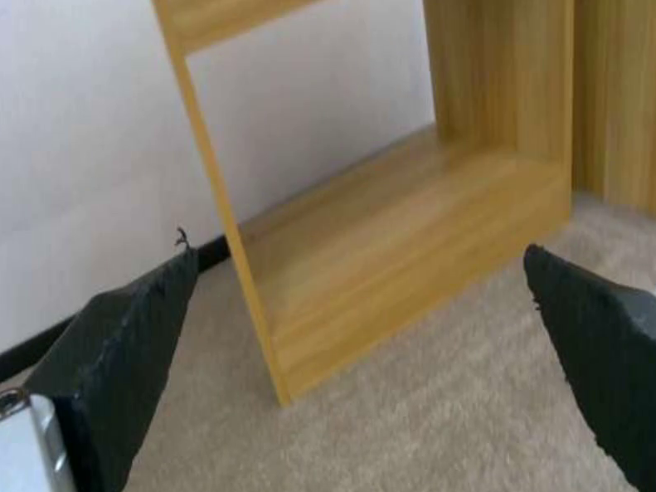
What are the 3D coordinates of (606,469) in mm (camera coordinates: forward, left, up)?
(423, -302, -181)

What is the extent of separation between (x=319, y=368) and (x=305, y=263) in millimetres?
159

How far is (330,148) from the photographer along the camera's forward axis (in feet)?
3.78

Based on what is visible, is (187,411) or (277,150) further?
(277,150)

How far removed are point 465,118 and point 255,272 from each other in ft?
1.83

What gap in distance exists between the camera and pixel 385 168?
0.96m

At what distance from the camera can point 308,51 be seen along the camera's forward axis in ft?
3.50

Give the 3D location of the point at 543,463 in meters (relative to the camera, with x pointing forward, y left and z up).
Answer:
(0.448, -0.247, -0.186)

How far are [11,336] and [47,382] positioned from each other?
110.8 cm

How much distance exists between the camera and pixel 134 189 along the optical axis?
0.97 meters

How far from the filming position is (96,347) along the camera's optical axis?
7.9 centimetres

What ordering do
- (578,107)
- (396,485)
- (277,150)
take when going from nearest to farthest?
(396,485), (578,107), (277,150)

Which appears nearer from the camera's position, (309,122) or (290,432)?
(290,432)

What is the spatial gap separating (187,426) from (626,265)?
734 millimetres

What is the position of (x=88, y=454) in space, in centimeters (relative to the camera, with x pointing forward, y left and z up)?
(7.2, 4.3, -2.8)

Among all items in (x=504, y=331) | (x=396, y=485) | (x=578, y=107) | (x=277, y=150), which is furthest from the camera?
(x=277, y=150)

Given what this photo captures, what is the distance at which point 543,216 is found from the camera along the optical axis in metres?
0.74

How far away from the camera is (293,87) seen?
1074 mm

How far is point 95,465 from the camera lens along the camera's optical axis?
0.07 meters

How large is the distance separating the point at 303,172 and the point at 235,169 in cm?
18.7

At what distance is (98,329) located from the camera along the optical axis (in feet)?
0.28

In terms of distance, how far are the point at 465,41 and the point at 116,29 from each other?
75.6cm

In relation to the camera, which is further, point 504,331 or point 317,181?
point 317,181
